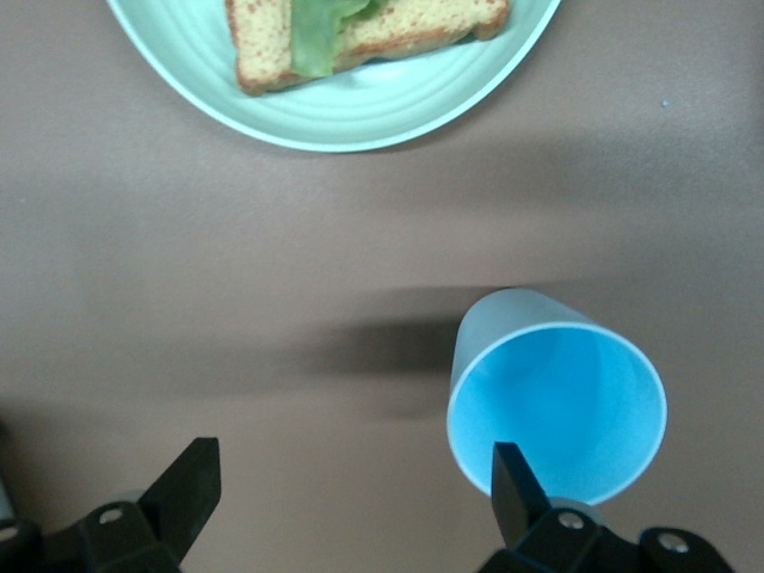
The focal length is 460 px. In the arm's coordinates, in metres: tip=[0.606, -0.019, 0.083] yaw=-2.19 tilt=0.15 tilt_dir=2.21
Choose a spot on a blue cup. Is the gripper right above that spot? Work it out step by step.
Blue cup: at (544, 381)
Where the gripper would land: (374, 366)
Offset right in the image ~ 0.088 m
Offset up in the image ~ -0.003 m
Image right, in the arm's axes = (cos(yaw), sin(yaw)) = (cos(-2.19), sin(-2.19)) = (-0.580, -0.814)
Image up, in the arm's axes = (-sin(yaw), cos(yaw)) = (0.814, -0.580)
Move = offset right * image right + offset up * image up = 0.088 * (-0.580, -0.814) + (-0.003) * (0.814, -0.580) = (-0.053, -0.070) m
Target = tip + move = (0.606, -0.019) + (-0.053, -0.070) = (0.553, -0.089) m
Distance to move = sqrt((-0.053)**2 + (-0.070)**2) = 0.088 m
Lined up (within 0.02 m)? 0.088 >= 0.02, so no
